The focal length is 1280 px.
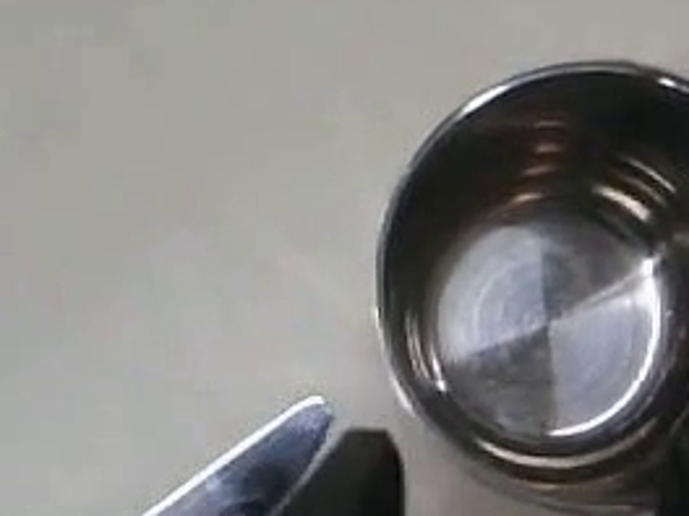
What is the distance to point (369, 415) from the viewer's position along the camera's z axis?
261 millimetres

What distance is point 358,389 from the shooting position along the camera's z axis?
262mm

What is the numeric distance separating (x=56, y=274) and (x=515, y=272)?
92mm

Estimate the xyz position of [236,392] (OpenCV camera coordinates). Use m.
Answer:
(-0.021, 0.027, 0.263)

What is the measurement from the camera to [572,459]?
9.63 inches

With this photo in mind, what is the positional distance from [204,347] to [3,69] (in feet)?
0.234

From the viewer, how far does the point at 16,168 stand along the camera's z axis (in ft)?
0.888

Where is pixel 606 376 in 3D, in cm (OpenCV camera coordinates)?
(5.1, 2.3, 24.9)

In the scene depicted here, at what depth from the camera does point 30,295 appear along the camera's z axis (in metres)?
0.267

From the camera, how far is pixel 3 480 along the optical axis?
262 mm

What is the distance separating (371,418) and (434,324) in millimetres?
24

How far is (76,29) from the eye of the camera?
0.274 m

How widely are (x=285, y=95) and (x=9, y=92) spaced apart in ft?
0.183

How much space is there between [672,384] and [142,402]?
0.104m

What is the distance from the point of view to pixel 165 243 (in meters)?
0.267

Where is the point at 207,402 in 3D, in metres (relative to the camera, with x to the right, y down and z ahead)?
(-0.027, 0.029, 0.263)

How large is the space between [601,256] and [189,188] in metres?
0.085

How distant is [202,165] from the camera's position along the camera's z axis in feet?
0.884
